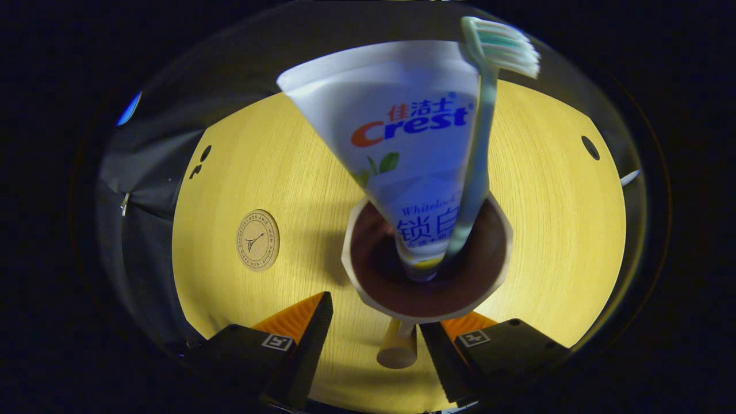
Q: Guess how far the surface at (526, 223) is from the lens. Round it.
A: ~16 cm
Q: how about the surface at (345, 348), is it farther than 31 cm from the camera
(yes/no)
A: no
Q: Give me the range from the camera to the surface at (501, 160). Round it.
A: ~18 cm
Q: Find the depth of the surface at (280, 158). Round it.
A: ~25 cm
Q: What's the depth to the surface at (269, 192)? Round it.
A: ~24 cm
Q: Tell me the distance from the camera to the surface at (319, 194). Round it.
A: ~22 cm
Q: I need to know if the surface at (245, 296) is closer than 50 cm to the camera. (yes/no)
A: yes
